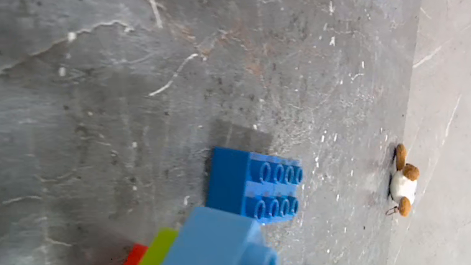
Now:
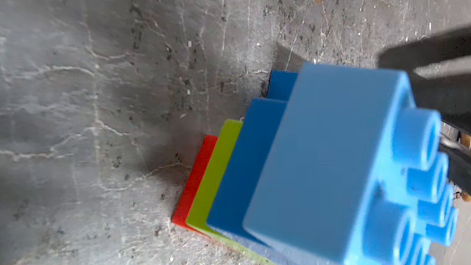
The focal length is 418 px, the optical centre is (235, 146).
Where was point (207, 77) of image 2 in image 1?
[153, 169]
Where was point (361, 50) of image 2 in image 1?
[298, 104]
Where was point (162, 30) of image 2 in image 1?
[107, 140]
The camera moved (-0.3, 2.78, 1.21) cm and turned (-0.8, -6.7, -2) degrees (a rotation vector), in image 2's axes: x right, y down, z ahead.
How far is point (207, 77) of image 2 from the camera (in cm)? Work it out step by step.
In image 1: (153, 169)
Lens distortion: small
Corrected for the turn = (153, 169) rotated by (0.8, 6.7, 2) degrees = (202, 161)
Parallax in y = 161 - 77 = 84 px
Pixels from centre = 161 - 146 = 15 px
Depth = (focal length × move down - pixels from centre × move ahead) / parallax = (418 × 2.78 - 15 × 1.21) / 84 = (1162.04 - 18.15) / 84 = 1143.89 / 84 = 13.6 cm
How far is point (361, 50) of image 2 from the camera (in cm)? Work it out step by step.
In image 1: (298, 104)
Lens distortion: small, but non-square pixels can throw off triangulation
Depth by eye ≈ 25.8 cm
